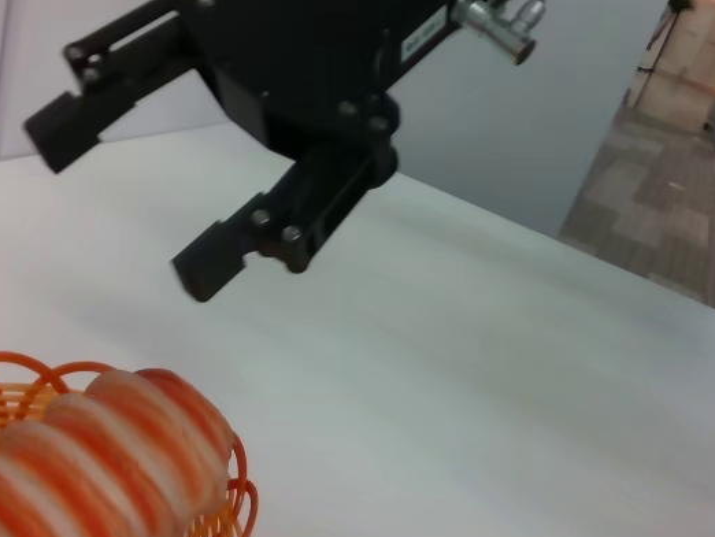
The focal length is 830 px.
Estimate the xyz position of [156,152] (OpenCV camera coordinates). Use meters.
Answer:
(-0.165, -0.095, 0.687)

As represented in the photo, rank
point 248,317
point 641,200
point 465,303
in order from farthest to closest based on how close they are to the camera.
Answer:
point 641,200, point 465,303, point 248,317

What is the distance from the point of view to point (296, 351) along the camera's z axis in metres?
0.465

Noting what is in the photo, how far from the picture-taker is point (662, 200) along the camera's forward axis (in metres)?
4.145

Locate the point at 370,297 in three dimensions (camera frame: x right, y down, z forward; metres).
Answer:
(0.009, 0.020, 0.561)

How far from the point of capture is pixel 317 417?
1.353ft

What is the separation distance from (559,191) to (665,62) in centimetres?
535.0

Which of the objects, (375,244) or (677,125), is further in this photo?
(677,125)

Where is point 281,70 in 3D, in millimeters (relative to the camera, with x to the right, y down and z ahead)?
(-21, -54, 231)

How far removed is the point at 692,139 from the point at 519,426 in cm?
608.1

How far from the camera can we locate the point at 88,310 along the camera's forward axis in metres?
0.435

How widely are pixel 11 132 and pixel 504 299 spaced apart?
370 millimetres

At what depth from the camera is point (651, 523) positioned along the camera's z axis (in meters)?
0.422

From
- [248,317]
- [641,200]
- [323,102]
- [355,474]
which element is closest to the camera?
[323,102]

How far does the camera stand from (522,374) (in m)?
0.528

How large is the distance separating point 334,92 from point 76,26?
0.410 meters

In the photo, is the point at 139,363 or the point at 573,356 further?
the point at 573,356

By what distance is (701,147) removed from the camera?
19.655ft

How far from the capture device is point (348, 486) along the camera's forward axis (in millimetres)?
371

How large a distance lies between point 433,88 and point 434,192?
121 mm

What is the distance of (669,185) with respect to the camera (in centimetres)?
453.3

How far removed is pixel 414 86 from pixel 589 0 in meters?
0.189

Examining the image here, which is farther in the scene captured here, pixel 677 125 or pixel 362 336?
pixel 677 125
